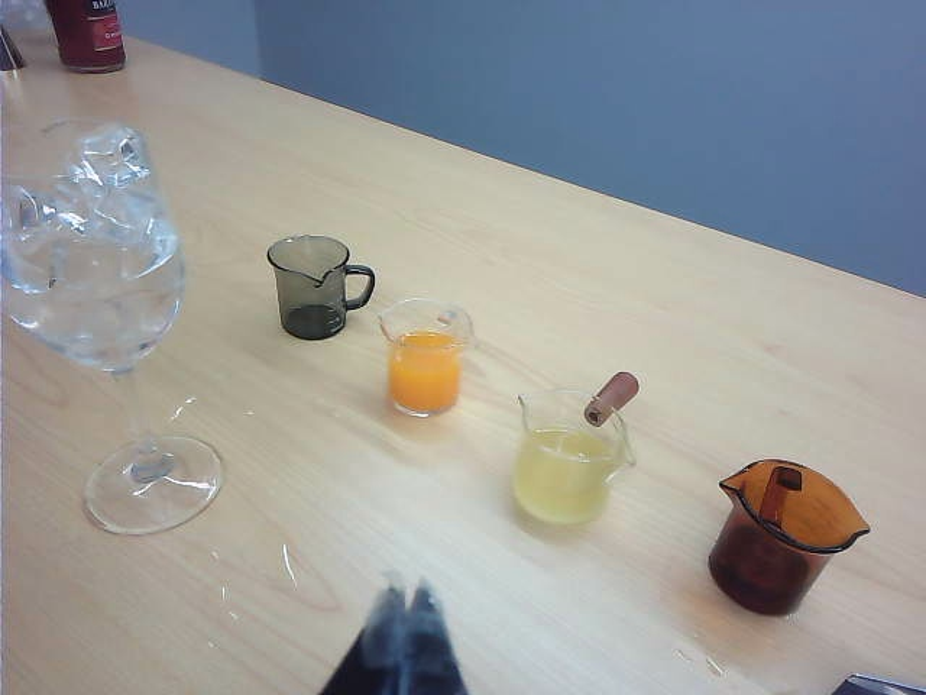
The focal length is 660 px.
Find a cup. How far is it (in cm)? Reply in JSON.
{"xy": [310, 264], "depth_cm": 50.8}
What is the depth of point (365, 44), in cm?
208.9
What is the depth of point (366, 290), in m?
0.540
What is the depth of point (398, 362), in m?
0.429
